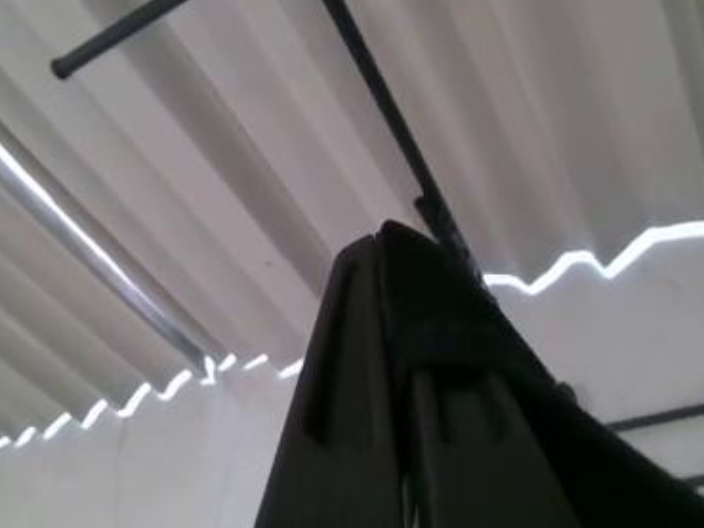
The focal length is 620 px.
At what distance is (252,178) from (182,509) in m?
0.942

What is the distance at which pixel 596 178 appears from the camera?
1409mm

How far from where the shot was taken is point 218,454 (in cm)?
176.4

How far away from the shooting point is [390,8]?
1.197 m

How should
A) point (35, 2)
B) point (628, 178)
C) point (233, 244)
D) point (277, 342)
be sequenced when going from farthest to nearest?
1. point (277, 342)
2. point (233, 244)
3. point (628, 178)
4. point (35, 2)

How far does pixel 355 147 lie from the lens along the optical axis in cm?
138.3

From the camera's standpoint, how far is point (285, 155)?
4.697ft

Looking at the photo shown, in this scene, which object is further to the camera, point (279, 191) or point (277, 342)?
point (277, 342)

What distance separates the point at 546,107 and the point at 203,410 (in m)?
1.315

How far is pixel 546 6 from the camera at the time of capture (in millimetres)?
1176

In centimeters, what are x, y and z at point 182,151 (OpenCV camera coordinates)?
(-39.6, -26.1, 143.4)

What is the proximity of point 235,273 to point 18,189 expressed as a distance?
61.1 cm

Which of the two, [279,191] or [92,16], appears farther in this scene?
[279,191]

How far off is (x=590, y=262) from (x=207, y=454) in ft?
3.875

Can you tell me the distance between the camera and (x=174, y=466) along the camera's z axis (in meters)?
1.818

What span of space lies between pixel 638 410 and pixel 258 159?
38.99 inches

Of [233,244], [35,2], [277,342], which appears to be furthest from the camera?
[277,342]

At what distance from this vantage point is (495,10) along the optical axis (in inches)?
46.80

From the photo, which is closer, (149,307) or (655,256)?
(655,256)

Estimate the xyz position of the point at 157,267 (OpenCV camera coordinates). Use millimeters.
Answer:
(-550, 13, 1735)

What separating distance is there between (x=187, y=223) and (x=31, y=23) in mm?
573

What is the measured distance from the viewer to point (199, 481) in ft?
5.676

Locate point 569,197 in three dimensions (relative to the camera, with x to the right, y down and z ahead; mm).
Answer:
(498, -152, 1441)
